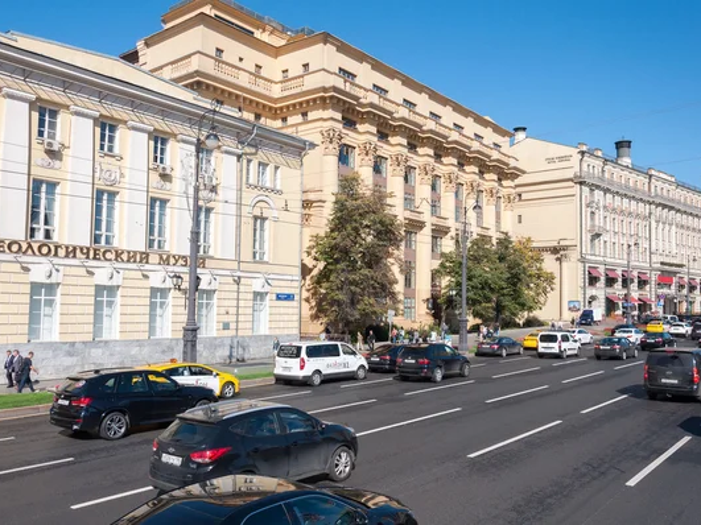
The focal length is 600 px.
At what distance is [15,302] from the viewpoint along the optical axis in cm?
2399

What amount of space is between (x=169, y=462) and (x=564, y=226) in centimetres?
7573

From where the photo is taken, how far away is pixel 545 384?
956 inches

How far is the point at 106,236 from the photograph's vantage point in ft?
90.1

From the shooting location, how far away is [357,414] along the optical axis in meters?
16.9

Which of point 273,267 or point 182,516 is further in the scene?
point 273,267

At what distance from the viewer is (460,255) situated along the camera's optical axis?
2070 inches

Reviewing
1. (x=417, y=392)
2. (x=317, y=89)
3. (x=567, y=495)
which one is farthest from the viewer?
(x=317, y=89)

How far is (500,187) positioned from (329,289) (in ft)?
121

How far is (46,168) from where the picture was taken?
991 inches

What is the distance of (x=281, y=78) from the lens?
5215 centimetres

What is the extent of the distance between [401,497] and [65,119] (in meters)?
23.3

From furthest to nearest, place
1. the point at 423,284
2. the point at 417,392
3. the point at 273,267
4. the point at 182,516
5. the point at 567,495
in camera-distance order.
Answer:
the point at 423,284
the point at 273,267
the point at 417,392
the point at 567,495
the point at 182,516

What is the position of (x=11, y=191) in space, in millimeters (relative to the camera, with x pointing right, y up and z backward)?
(-13590, 2830, -23867)

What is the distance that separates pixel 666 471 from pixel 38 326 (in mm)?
23423

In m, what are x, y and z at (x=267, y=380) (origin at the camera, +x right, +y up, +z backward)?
(-3.45, -4.90, -25.00)

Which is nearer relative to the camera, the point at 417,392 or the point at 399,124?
the point at 417,392

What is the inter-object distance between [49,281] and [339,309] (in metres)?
19.1

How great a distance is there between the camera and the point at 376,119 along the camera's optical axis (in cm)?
5107

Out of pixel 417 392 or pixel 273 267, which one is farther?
pixel 273 267

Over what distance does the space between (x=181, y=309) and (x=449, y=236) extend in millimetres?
35264

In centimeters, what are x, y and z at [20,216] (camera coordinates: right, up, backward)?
(-1336, 185, -2414)

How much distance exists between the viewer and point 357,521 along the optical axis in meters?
5.50
